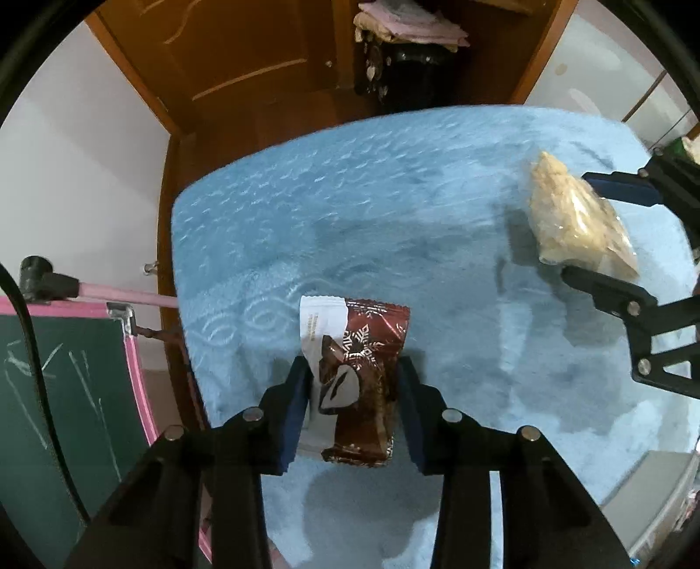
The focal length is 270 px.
(1) Given pixel <183, 376> and pixel <501, 114>, return the one closer to the camera. Answer in a sentence.
Solution: Between pixel <501, 114> and pixel <183, 376>, the nearer to the camera turns out to be pixel <501, 114>.
(2) Given the blue towel-covered table @ <350, 197> and pixel <468, 486>, return the one closer to the camera. Answer in a sentence.
Solution: Between pixel <468, 486> and the blue towel-covered table @ <350, 197>, the nearer to the camera turns out to be pixel <468, 486>.
(3) Tell me how far into the scene pixel <558, 366> sits, measured from the camera. Report lengths in cm. Answer in a sentence.
Solution: Seen from the camera, pixel <558, 366> lies at a depth of 13.6 cm.
